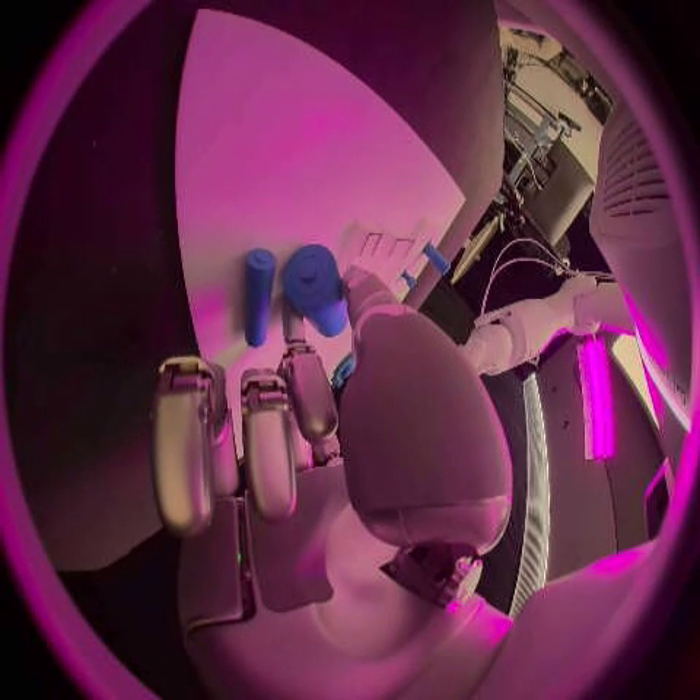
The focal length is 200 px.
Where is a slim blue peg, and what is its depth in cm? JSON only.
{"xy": [258, 293], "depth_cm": 8.9}
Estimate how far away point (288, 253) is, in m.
0.106
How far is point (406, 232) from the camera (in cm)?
19.3
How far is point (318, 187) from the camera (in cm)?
8.9
